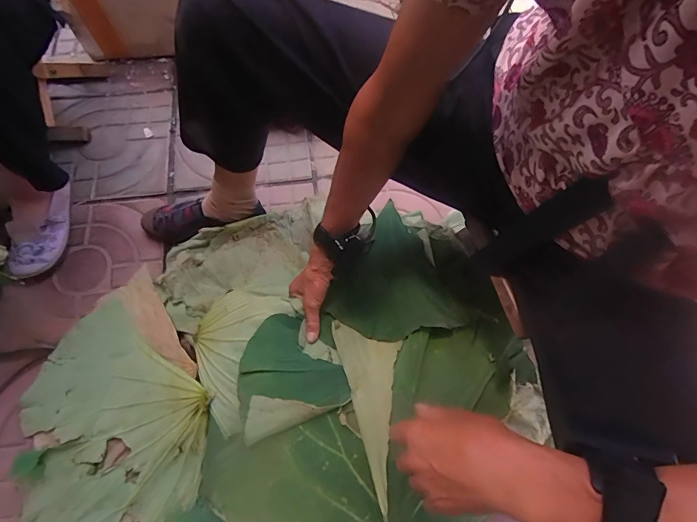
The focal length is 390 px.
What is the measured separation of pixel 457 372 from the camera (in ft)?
1.817

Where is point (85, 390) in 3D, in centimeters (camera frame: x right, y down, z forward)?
(-43.4, 21.3, 64.6)

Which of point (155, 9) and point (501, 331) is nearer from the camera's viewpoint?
point (501, 331)

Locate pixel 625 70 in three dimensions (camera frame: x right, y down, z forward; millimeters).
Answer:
(154, -106, 218)

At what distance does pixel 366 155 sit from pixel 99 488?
635 millimetres

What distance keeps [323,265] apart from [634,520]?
16.38 inches

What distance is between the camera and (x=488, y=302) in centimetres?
61.5

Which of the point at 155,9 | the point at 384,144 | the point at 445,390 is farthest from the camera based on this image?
the point at 155,9

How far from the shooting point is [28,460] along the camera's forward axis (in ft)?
1.914

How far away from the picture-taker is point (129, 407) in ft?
2.101

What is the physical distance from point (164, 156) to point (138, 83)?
21.6 centimetres

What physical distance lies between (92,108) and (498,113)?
0.928 metres

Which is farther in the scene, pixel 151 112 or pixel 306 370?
pixel 151 112

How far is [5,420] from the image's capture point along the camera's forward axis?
634 mm

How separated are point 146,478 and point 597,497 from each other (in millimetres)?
625

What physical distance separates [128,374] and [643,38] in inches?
29.83

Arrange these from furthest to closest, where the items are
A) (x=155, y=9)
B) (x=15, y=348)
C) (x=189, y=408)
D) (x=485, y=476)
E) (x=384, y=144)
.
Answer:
(x=155, y=9) > (x=15, y=348) > (x=189, y=408) > (x=384, y=144) > (x=485, y=476)

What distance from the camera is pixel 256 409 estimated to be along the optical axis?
52.4cm

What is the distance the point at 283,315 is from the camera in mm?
594

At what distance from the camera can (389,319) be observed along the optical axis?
0.624 metres

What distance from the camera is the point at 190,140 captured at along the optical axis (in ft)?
1.861

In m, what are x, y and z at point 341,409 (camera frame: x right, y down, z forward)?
(-0.009, 0.207, 0.545)

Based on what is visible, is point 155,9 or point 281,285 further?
point 155,9
